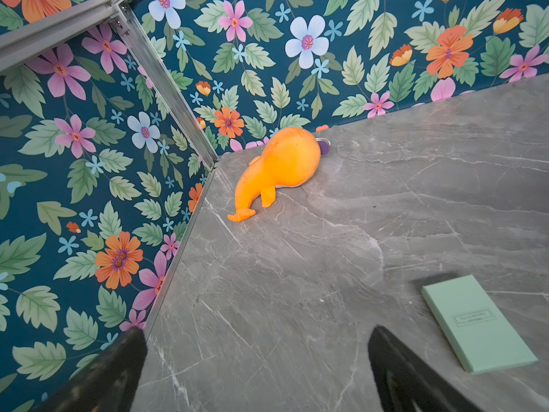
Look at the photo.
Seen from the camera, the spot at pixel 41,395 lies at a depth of 30.7 centimeters.
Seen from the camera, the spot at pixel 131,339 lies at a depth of 8.3 centimeters.
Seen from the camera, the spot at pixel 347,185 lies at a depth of 44.6 centimeters.
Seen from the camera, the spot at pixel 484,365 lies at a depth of 22.4 centimeters.
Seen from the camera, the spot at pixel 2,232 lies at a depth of 29.5 centimeters.
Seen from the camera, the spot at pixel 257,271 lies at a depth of 39.6 centimeters.
